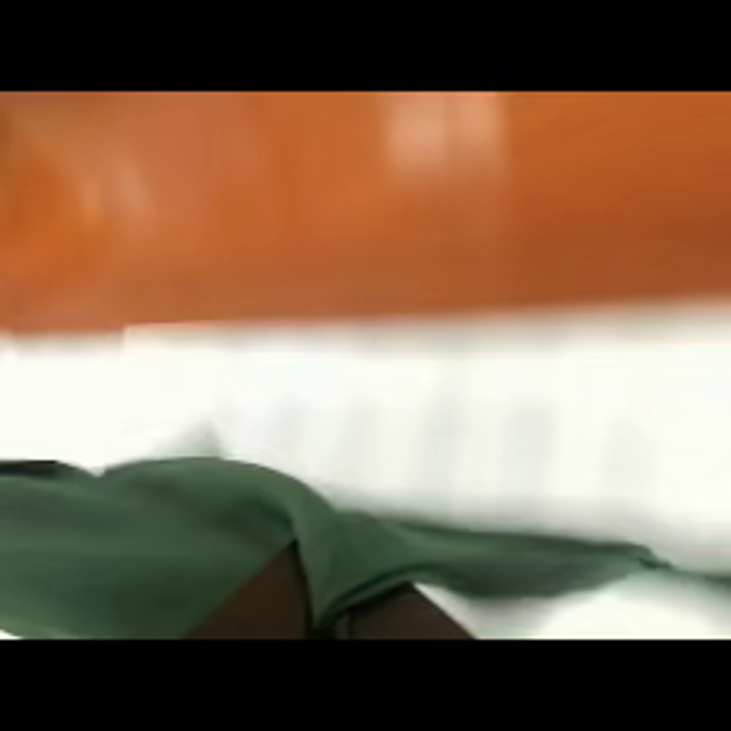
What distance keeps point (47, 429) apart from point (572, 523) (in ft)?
1.918

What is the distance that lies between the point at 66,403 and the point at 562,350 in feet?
1.807

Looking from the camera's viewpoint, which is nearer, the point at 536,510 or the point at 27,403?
the point at 536,510

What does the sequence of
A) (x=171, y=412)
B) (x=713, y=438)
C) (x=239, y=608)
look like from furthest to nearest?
(x=171, y=412) > (x=713, y=438) > (x=239, y=608)

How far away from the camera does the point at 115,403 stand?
831 millimetres

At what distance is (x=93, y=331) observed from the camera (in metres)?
0.866

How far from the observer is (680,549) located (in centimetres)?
53.9

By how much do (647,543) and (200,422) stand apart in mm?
430

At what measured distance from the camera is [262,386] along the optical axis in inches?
29.54

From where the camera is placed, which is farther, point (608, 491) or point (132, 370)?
point (132, 370)

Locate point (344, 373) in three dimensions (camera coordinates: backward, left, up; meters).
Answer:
(-0.714, -0.026, 0.031)

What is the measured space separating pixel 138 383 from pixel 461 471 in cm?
38.4

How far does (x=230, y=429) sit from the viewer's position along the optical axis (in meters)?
0.747

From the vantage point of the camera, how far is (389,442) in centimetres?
66.7

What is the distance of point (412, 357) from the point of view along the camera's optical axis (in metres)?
0.688

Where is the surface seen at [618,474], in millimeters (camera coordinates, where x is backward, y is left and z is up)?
(-575, -231, -53)

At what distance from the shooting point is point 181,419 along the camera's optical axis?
780 mm

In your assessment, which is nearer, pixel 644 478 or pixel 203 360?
pixel 644 478

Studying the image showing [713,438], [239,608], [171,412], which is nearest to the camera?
[239,608]

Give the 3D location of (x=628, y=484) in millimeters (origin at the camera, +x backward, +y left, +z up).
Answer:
(-570, -236, -60)

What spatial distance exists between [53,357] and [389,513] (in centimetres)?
49.1

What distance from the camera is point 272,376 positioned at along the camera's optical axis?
0.749 metres

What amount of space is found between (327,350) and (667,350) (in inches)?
11.86
